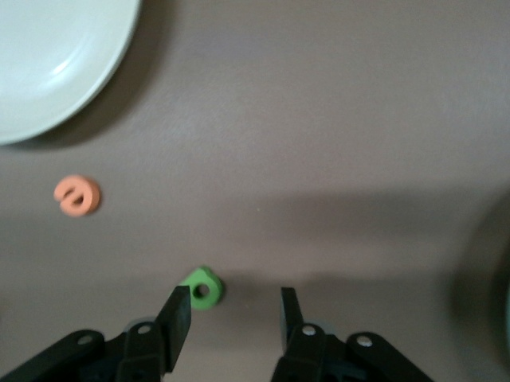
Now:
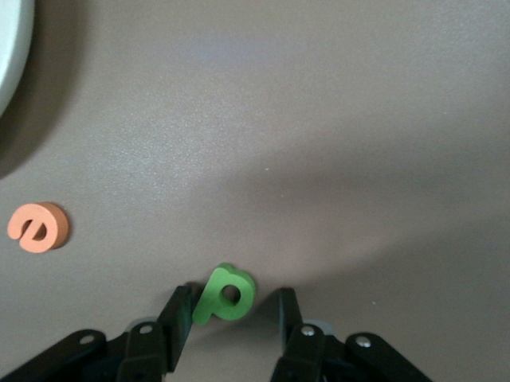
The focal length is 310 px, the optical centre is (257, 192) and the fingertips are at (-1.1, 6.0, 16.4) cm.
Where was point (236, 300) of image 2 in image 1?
[205, 295]
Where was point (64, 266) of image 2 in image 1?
[88, 233]
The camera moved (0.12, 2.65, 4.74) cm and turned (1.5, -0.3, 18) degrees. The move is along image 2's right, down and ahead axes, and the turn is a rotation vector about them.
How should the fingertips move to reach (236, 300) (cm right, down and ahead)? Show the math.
Same point in image 1: (205, 295)
Lens distortion: small
Corrected for the turn = (205, 295) rotated by (-1.5, 0.3, -18) degrees = (242, 315)
Parallax in y = 315 - 300 = 15 px
Pixels from centre = 315 - 192 = 123 px
Depth = (focal length · move down - pixels from centre · move ahead) / parallax = (310 · 2.65 - 123 · 4.74) / 15 = (821.5 - 583.02) / 15 = 238.48 / 15 = 15.9 cm
Right of the camera = (x - centre x) · depth / focal length = (236 - 257) · 15.9 / 310 = -1.1 cm
Down from the camera = (y - centre y) · depth / focal length = (300 - 192) · 15.9 / 310 = 5.5 cm
Offset = (right, down, depth) - fingertips = (-1.1, 5.5, 15.9) - (-1.1, 6.0, 16.4) = (0.0, -0.5, -0.5) cm
Between the fingers? yes
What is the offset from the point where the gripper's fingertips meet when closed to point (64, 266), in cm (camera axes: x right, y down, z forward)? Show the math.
Same point in image 1: (88, 233)
Lens distortion: small
Corrected for the turn = (88, 233) rotated by (-1.5, 0.3, -18) degrees = (111, 291)
Parallax in x = 111 - 64 = 47 px
Pixels from centre = 111 - 257 = -146 px
Depth = (focal length · move right - pixels from centre · move ahead) / parallax = (310 · 0.12 - (-146) · 4.74) / 47 = (37.2 - (-692.04)) / 47 = 729.24 / 47 = 15.5 cm
Right of the camera = (x - centre x) · depth / focal length = (64 - 257) · 15.5 / 310 = -9.7 cm
Down from the camera = (y - centre y) · depth / focal length = (266 - 192) · 15.5 / 310 = 3.7 cm
Offset = (right, down, depth) - fingertips = (-9.7, 3.7, 15.5) - (-1.1, 6.0, 16.4) = (-8.6, -2.3, -0.9) cm
Between the fingers? no
